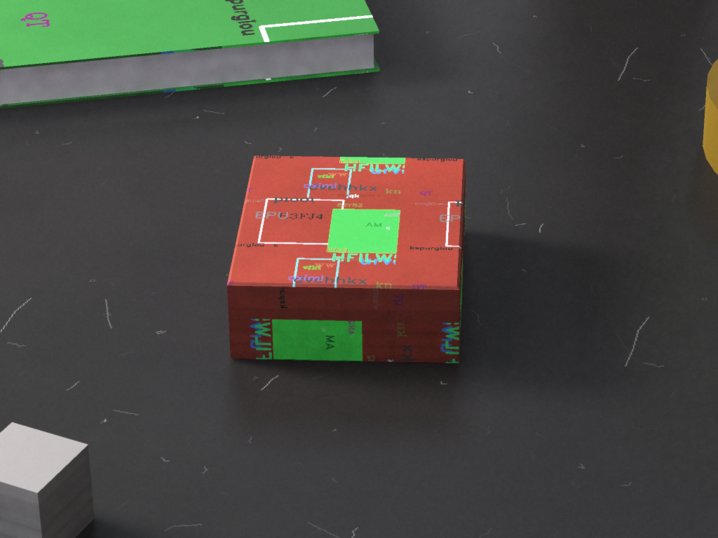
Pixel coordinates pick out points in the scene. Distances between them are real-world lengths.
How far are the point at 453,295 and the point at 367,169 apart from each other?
81mm

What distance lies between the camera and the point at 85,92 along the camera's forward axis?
0.908 m

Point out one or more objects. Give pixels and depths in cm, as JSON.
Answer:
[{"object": "box", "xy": [349, 260], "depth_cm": 74.7}]

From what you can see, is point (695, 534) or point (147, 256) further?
point (147, 256)

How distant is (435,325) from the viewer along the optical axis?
740 millimetres

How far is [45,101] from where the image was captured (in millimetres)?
905

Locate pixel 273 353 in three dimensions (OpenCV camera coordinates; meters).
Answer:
(-0.027, 0.026, 0.749)

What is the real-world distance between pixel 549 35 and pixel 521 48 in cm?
1.7

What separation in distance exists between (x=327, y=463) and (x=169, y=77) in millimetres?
254

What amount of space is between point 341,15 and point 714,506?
31.7cm

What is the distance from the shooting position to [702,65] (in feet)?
3.040

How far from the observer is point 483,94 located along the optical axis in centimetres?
90.7

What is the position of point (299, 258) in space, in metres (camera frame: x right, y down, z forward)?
(-0.018, -0.003, 0.749)

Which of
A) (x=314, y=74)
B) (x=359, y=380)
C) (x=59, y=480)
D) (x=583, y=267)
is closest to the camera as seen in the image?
(x=59, y=480)

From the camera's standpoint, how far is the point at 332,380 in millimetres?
740

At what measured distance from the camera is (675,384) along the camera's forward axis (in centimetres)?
73.6

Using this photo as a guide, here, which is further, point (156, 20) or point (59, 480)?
point (156, 20)

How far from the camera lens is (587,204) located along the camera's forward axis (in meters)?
0.834
